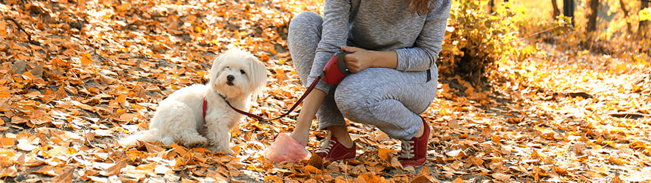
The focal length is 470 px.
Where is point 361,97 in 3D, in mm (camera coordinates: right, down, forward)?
(187, 33, 2416)

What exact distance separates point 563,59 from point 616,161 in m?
6.56

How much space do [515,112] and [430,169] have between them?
8.45 feet

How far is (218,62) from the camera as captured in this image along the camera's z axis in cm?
278

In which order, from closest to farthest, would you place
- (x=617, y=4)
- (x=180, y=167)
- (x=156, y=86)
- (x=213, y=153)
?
(x=180, y=167), (x=213, y=153), (x=156, y=86), (x=617, y=4)

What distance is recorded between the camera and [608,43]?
9977 millimetres

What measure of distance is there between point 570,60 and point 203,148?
27.0 feet

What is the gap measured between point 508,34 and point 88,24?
479cm

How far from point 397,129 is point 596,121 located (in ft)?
9.57

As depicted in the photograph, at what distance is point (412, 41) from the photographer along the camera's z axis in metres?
2.71

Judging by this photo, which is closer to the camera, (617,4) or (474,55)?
(474,55)

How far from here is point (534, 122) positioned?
14.5 ft

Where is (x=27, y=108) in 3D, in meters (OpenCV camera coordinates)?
(-1.74, 0.10, 2.74)

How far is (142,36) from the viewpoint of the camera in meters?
5.26

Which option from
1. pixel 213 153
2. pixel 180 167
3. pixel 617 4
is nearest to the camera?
pixel 180 167

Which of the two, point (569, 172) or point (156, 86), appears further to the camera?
point (156, 86)

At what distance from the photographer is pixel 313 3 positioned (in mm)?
8703

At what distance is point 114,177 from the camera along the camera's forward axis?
193cm

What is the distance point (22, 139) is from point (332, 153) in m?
1.58

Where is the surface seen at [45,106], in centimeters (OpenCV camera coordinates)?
(-171, 9, 287)

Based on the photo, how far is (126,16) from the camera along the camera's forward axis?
580cm

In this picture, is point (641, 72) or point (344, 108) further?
point (641, 72)

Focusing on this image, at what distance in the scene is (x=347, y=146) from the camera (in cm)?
276
